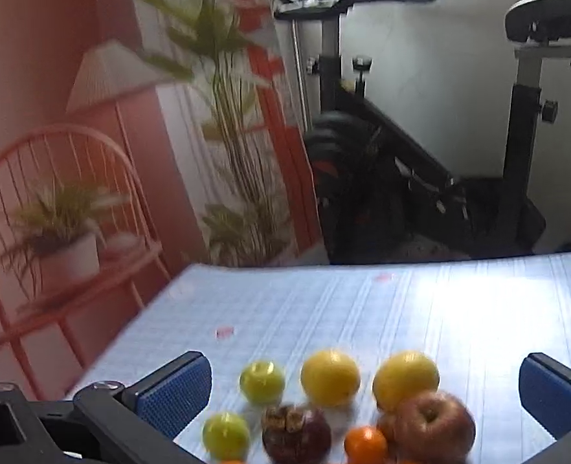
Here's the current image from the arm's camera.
From the dark purple fruit @ [296, 434] to pixel [32, 223] it is 79 cm.
The segment joining the red apple @ [435, 426] and pixel [79, 215] has a length of 89 cm.
Measured from the camera, the red apple @ [435, 426] is 33 cm away.
The real-world distance between pixel [219, 391] and pixel [292, 277] is approximately 24 cm.
Seen from the camera, pixel [292, 277] lies at a depth of 72 cm.
